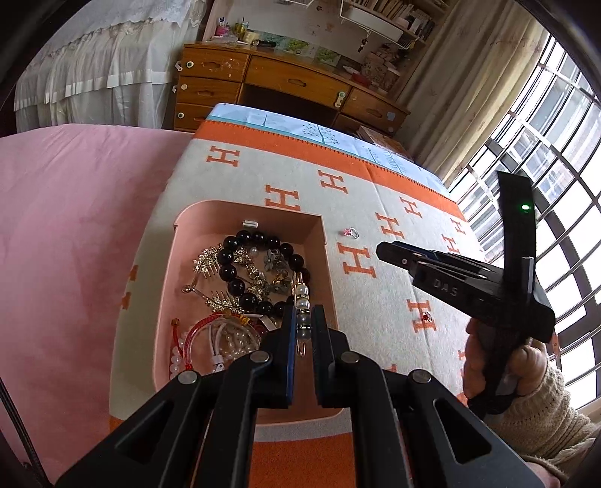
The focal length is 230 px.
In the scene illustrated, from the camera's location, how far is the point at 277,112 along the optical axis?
105.0 cm

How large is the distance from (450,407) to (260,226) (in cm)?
20.8

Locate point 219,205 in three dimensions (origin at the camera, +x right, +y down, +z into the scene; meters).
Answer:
(-0.070, -0.044, 0.193)

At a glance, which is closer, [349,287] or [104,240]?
[349,287]

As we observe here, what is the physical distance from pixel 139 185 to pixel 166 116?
3.192 ft

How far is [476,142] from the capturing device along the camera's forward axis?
0.598m

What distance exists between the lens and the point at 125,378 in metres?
0.124

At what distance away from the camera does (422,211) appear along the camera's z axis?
41.8 cm

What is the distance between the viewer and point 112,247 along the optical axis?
0.293 meters

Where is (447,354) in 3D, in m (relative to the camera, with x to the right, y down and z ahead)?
(0.196, 0.133, 0.238)

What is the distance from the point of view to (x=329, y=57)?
3.581ft

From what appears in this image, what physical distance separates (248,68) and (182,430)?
1182mm

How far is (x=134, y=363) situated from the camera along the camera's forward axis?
0.441 ft

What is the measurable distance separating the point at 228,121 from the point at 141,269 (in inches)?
12.83

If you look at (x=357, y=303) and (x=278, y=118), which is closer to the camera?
(x=357, y=303)

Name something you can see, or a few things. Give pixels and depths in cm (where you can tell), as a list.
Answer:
- black bead bracelet (240, 259)
- small red-stone ring (426, 317)
- pink jewelry box (317, 262): 21.2 cm

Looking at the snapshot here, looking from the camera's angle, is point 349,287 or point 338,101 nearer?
point 349,287

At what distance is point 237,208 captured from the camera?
200mm
